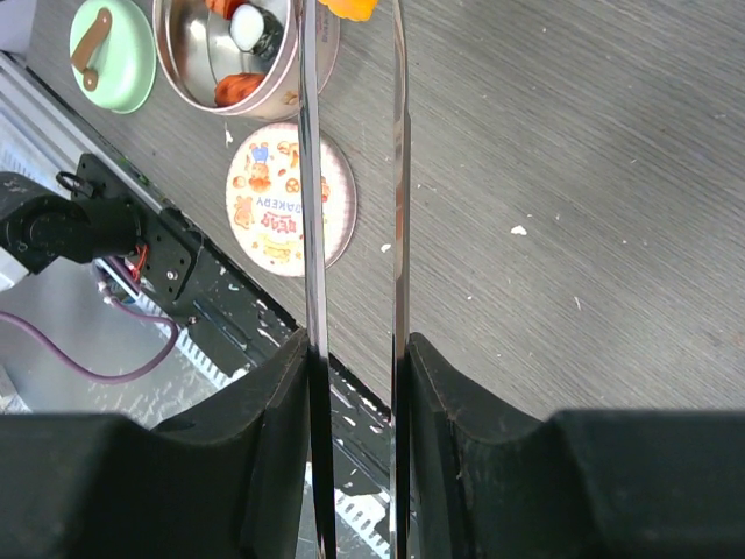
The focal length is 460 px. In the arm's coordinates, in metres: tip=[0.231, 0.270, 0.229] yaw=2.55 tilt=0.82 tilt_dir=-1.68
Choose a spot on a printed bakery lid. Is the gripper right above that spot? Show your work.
Printed bakery lid: pixel (262, 192)
Spot straight below the gripper: (494, 265)
Gap right in the image ≈ -0.202 m
Gap up in the image ≈ 0.057 m
Image right, in the arm's axes = (cos(yaw), sin(yaw)) = (cos(2.55), sin(2.55)) = (-0.830, 0.558)
Image up, in the arm's axes = (-sin(yaw), cos(yaw)) = (-0.558, -0.830)
Move = gap right × image right + gap up × image up = -0.202 × (-0.830, 0.558) + 0.057 × (-0.558, -0.830) = (0.136, -0.160) m
New position = tip + move = (0.231, 0.270) + (0.136, -0.160) = (0.367, 0.110) m
Distance to move = √(0.136² + (-0.160)²) = 0.210 m
Lined up (within 0.02 m)? 0.210 ≥ 0.02, so no
